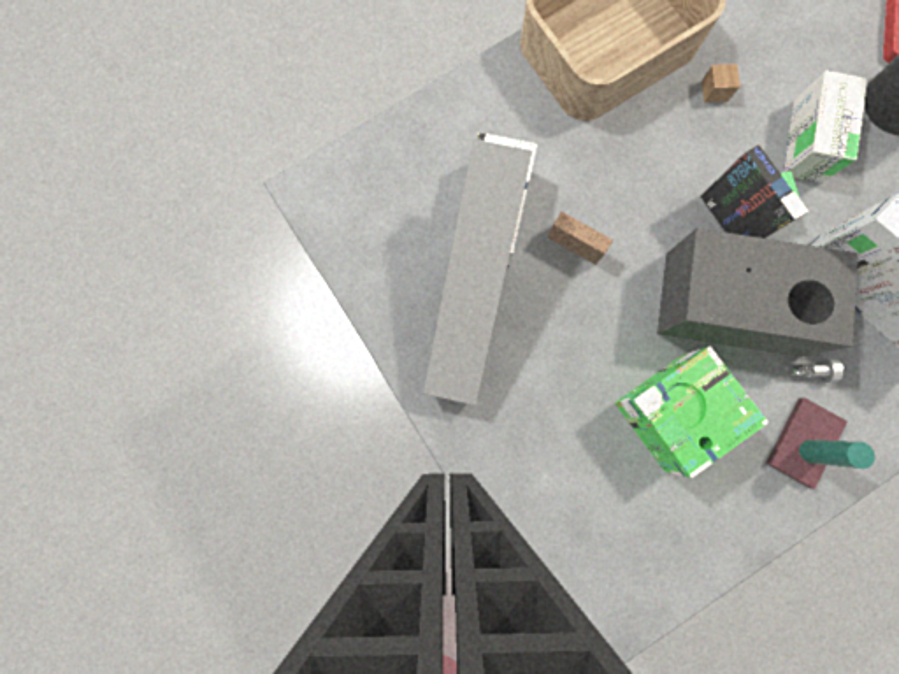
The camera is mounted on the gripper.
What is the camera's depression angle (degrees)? Approximately 81 degrees
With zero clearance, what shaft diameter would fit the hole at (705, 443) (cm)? Approximately 1.2 cm
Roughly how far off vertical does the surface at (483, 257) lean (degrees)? Approximately 66 degrees
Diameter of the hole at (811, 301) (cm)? Approximately 3.9 cm
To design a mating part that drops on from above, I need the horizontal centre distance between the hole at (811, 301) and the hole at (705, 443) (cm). Approximately 15.2 cm
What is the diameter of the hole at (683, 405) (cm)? Approximately 3.9 cm
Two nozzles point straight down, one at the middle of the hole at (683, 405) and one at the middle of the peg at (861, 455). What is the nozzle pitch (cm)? Approximately 14.2 cm
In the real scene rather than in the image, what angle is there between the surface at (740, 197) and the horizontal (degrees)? Approximately 90 degrees
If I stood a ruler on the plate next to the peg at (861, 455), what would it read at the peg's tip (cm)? Approximately 6.6 cm
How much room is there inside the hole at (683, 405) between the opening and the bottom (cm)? Approximately 0.6 cm
